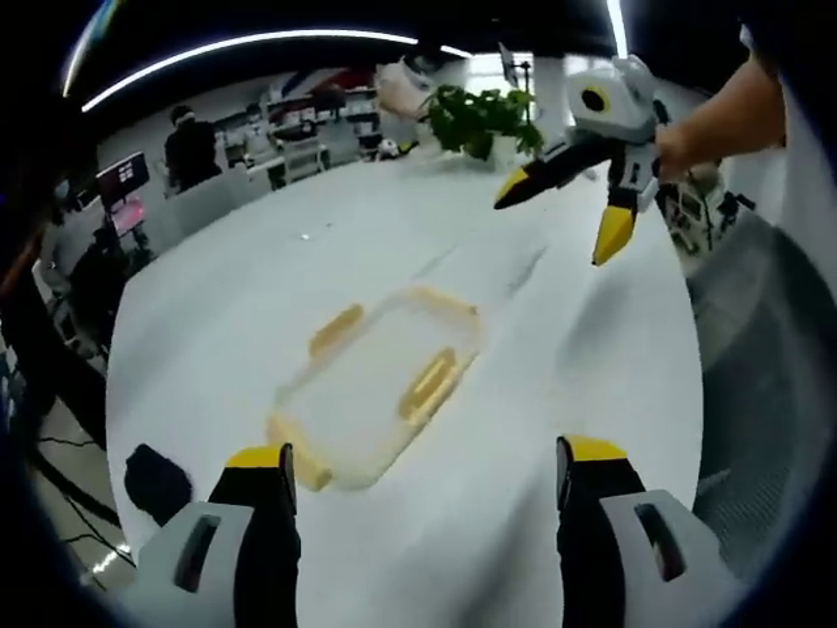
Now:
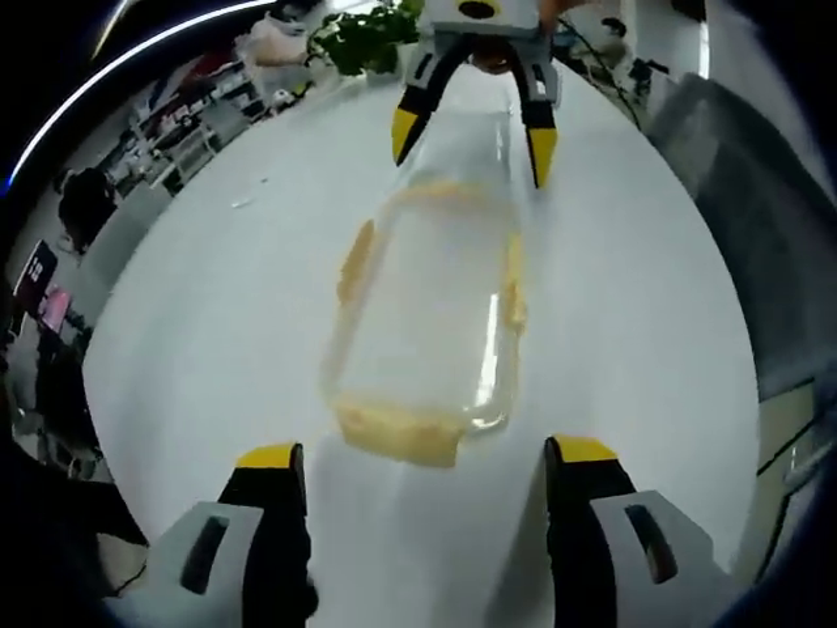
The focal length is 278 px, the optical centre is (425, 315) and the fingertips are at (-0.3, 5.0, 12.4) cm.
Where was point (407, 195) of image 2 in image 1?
[409, 293]
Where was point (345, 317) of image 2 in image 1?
[309, 368]
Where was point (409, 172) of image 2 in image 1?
[426, 274]
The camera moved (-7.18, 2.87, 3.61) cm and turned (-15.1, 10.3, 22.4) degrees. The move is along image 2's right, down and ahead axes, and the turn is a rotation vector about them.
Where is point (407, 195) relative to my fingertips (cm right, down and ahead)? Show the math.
In image 1: (409, 293)
Lens distortion: small
With the camera's turn undone = (409, 293) rotated by (15.1, -10.3, -22.4) degrees = (334, 235)
Parallax in x = 334 - 407 = -73 px
Pixels from centre = 334 - 425 = -91 px
Depth = (focal length × move right - pixels from centre × move ahead) / parallax = (278 × (-7.18) - (-91) × 3.61) / (-73) = (-1996.04 - (-328.51)) / (-73) = -1667.53 / (-73) = 22.8 cm
Right of the camera ≈ -1.6 cm
Down from the camera ≈ -10.6 cm
Offset = (right, down, depth) - fingertips = (-1.6, -10.6, 22.8) - (-0.3, 5.0, 12.4) = (-1.3, -15.6, 10.4) cm
Between the fingers? no
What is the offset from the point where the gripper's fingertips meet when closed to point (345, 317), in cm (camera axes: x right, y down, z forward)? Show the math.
In image 1: (309, 368)
Lens distortion: too large to triangulate
Depth by eye ≈ 17.9 cm
Right of the camera ≈ -5.3 cm
Down from the camera ≈ 0.1 cm
Offset = (right, down, depth) - fingertips = (-5.3, 0.1, 17.9) - (-0.3, 5.0, 12.4) = (-5.0, -4.9, 5.5) cm
Between the fingers? no
